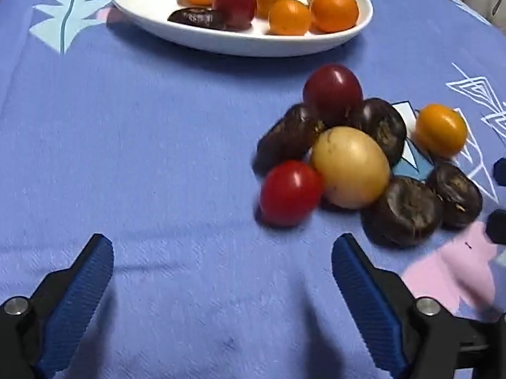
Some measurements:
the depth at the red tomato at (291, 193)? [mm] About 147 mm
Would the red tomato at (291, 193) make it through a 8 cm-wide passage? Yes
